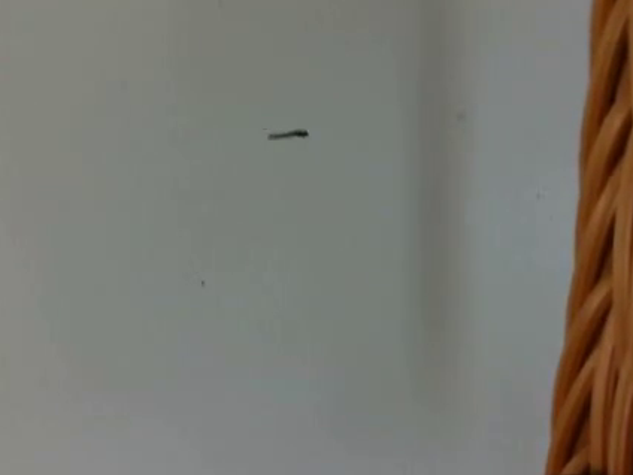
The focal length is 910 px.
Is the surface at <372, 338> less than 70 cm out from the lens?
Yes
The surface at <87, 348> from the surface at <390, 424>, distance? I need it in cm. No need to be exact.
12 cm
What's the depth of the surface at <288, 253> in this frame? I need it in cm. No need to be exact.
32 cm
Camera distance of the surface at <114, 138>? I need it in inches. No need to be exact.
11 in
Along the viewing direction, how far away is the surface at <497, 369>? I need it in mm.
364 mm
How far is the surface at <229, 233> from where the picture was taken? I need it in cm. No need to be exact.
31 cm
